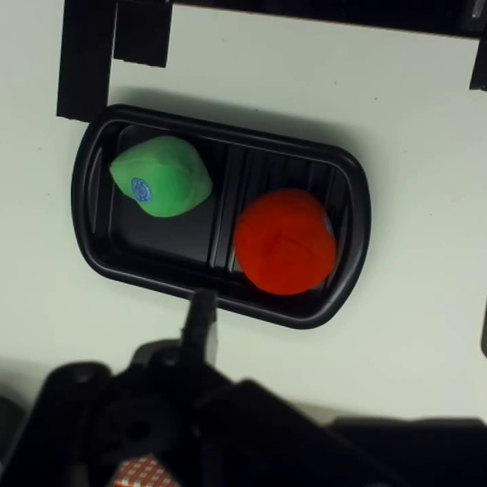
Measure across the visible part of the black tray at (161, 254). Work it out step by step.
Real span ≈ 25.4 cm
Edge pixels: (72, 187), (367, 248)
Span in pixels = √((367 − 72)² + (248 − 187)²) = 301 px
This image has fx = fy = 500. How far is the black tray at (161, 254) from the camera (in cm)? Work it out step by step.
Depth = focal length × real span / span in pixels = 500 × 25.4 / 301 = 42.2 cm
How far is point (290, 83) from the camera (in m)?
0.394
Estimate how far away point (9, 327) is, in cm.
51.9
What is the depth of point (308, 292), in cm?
42.5
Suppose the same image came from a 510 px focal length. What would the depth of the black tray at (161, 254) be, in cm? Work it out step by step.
Depth = focal length × real span / span in pixels = 510 × 25.4 / 301 = 43.0 cm
